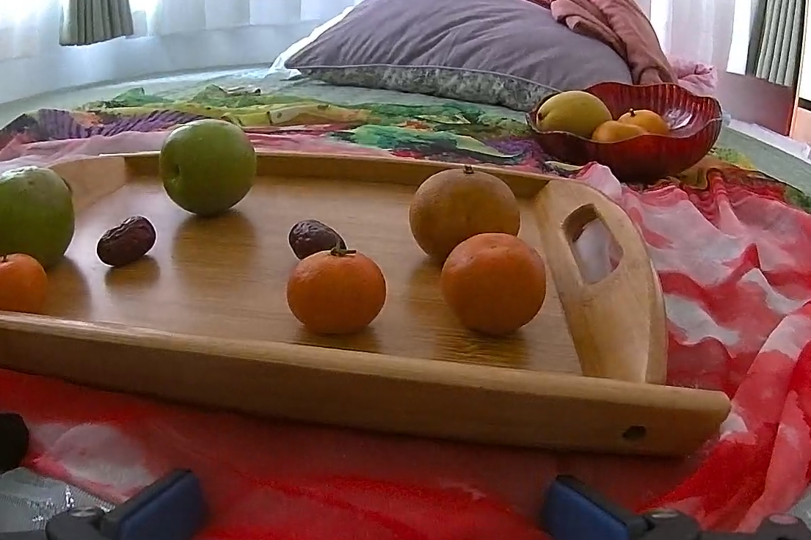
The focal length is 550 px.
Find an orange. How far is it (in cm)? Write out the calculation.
Position in the image: (492, 279)
Endpoints: (452, 310), (538, 253)
Apparent size = sqrt((538 - 452)^2 + (310 - 253)^2) = 103 px
Real size ≈ 3.9 cm
Distance from the camera = focal length * real size / apparent size = 550 * 3.9 / 103 = 20.8 cm
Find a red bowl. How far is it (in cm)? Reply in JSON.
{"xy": [647, 157], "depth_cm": 44.4}
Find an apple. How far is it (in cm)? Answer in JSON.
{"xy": [207, 157], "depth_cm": 28.3}
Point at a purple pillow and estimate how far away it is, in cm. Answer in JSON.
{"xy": [439, 38], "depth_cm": 87.5}
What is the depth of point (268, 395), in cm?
16.6
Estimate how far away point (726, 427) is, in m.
0.15
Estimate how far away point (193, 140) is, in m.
0.28
